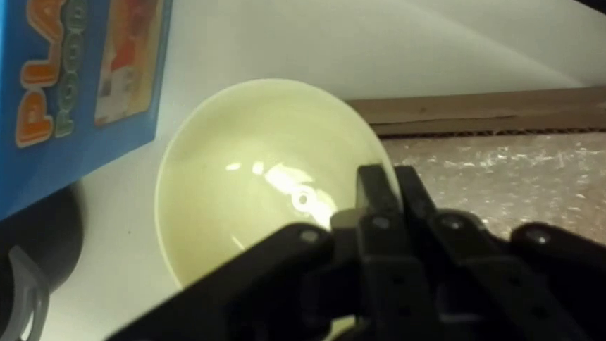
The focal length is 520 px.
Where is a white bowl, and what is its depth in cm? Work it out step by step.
Pixel: (272, 146)
Endpoints: (155, 208), (364, 122)
Apparent span = √((364 - 155)² + (208 - 122)²) = 226 px
True span ≈ 7.8 cm
Depth = focal length × true span / apparent span = 520 × 7.8 / 226 = 17.9 cm
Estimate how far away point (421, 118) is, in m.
0.243
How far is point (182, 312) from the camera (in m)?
0.096
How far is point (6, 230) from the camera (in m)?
0.248
